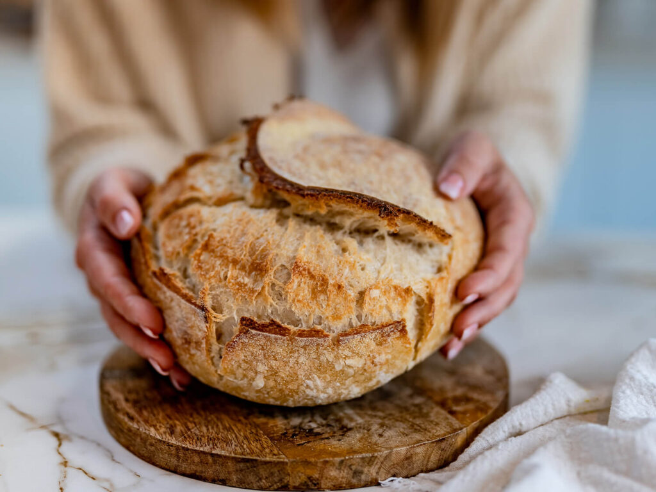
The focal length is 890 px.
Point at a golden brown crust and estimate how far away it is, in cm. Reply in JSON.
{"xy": [300, 266], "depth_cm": 54.1}
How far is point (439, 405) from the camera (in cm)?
57.4
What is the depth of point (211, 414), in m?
0.56
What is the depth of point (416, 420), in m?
0.55
